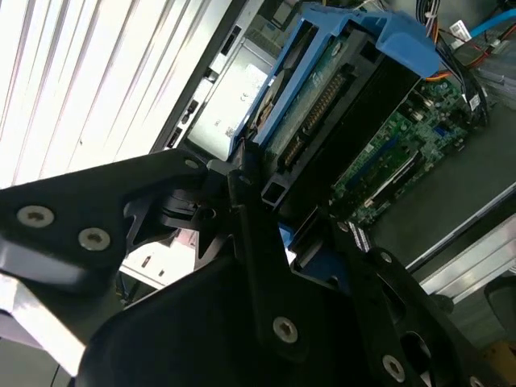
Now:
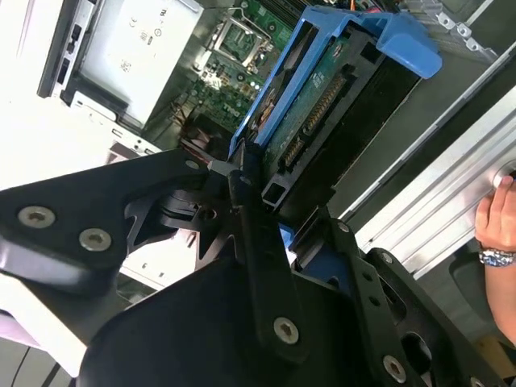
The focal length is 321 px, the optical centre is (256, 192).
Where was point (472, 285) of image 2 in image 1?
[507, 306]
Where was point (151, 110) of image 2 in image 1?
hidden
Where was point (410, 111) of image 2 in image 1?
[474, 161]
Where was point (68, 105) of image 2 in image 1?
hidden
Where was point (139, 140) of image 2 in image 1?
hidden
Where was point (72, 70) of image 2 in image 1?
[182, 137]
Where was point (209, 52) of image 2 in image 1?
hidden
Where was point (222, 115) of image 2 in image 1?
hidden
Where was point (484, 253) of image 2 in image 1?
out of view
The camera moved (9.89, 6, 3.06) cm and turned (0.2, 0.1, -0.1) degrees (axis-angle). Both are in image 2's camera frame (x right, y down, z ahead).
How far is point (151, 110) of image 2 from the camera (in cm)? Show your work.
In image 1: hidden, so can't triangulate
Estimated depth ≈ 32.6 cm
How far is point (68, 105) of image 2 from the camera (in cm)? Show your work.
In image 1: hidden, so can't triangulate
Estimated depth ≈ 31.5 cm
